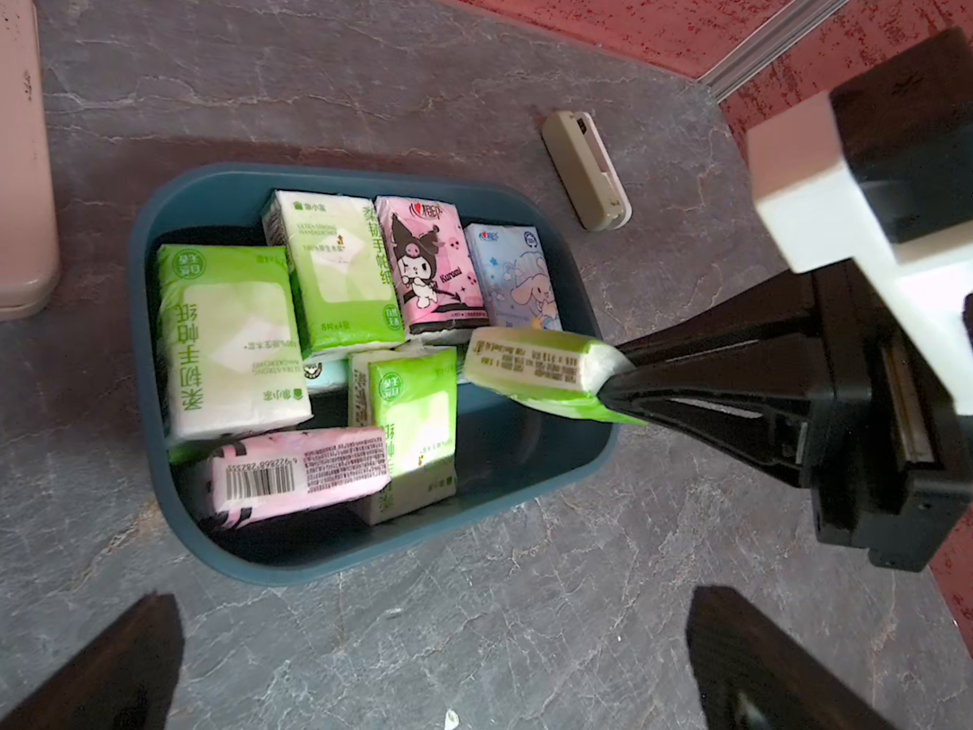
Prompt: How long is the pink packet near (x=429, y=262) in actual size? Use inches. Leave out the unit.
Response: 3.0

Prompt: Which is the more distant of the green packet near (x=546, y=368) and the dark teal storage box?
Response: dark teal storage box

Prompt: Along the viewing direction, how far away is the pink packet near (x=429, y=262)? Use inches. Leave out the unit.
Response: 11.0

